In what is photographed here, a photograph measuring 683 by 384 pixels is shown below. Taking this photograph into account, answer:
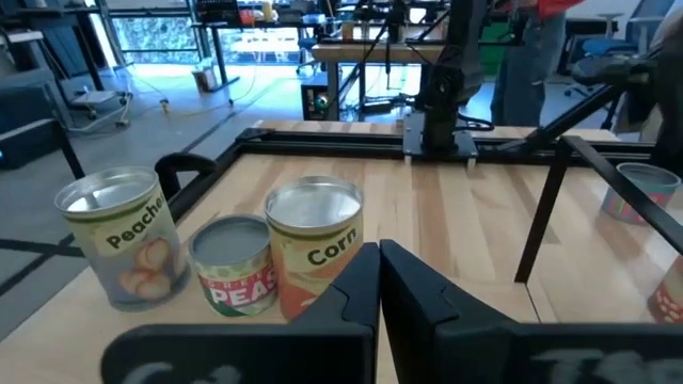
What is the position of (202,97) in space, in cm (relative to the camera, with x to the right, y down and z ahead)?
(-154.2, -106.0, 372.0)

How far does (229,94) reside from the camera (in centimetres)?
375.3

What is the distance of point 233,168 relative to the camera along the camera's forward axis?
0.589 m

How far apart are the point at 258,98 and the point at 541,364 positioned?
3850mm

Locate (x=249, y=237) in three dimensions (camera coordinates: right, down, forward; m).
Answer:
(-0.076, 0.033, 0.274)

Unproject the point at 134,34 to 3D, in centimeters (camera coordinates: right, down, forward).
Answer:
(-246.8, -189.4, 402.2)

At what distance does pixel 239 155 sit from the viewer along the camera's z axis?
62.8 centimetres

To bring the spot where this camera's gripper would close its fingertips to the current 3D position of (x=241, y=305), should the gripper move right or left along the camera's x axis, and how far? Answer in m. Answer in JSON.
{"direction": "left", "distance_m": 0.088}

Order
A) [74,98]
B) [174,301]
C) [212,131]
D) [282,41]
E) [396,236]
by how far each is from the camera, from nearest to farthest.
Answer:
[174,301], [396,236], [212,131], [74,98], [282,41]

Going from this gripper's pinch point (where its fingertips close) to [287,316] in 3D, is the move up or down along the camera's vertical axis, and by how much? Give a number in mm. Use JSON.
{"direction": "down", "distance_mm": 72}

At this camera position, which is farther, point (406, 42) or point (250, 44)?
point (250, 44)

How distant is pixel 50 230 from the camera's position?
6.025 ft

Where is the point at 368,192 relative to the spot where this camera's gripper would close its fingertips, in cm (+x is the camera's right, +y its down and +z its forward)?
(2.5, -2.4, 40.2)

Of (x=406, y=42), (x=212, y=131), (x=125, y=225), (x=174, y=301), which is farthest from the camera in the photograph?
(x=212, y=131)

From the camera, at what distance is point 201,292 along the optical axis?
0.292 m

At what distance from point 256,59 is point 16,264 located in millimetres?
3188

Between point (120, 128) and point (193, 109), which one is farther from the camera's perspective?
point (193, 109)

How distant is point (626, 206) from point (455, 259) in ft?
0.797

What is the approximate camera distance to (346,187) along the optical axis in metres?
0.247

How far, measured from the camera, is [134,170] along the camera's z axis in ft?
0.910

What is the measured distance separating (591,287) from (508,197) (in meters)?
0.173

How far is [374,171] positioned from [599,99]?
1.144 ft

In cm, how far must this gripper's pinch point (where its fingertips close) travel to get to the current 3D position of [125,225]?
21.0

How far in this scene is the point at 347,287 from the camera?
73 mm

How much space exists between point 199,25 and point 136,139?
145.5 cm

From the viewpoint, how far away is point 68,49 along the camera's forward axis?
127.91 inches
